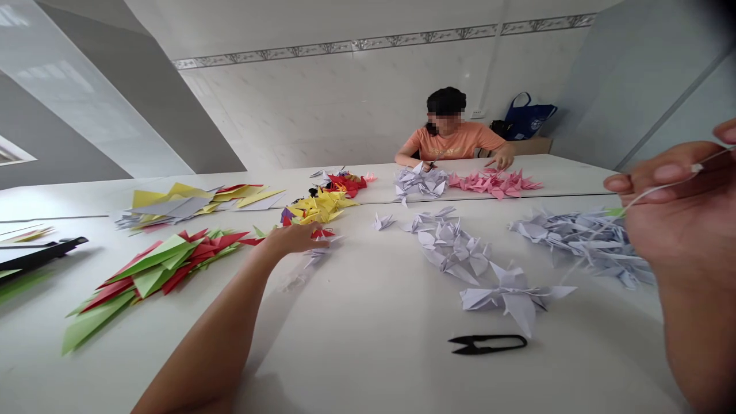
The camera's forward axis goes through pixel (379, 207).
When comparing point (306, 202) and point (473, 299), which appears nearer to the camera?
point (473, 299)

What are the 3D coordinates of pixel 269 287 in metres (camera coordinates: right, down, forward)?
(-0.226, 0.217, 0.374)

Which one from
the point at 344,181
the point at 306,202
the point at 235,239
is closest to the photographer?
the point at 235,239

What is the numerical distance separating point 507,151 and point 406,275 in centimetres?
92.8

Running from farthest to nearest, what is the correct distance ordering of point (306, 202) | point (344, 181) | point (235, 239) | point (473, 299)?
1. point (344, 181)
2. point (306, 202)
3. point (235, 239)
4. point (473, 299)

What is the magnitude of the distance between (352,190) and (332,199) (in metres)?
0.125

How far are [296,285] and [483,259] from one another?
390 millimetres

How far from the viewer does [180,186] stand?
0.837m

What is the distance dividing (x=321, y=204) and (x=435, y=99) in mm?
942

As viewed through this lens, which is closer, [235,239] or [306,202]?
[235,239]

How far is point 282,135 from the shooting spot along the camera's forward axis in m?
1.993

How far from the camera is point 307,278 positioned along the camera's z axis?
38.3 centimetres

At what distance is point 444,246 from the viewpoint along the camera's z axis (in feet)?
1.408

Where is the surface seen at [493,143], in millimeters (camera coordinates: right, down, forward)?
(662, -496, 1060)

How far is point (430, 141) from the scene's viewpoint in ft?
3.821

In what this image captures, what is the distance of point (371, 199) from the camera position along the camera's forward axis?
2.287 feet

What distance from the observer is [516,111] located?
1641 millimetres

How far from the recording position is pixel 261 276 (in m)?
0.257

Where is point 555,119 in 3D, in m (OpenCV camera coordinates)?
(1.509, -0.999, 1.555)

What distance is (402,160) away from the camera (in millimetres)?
1124

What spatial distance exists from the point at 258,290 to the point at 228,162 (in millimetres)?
1999

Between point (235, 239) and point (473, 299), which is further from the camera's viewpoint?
point (235, 239)

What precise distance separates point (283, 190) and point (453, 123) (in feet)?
3.219
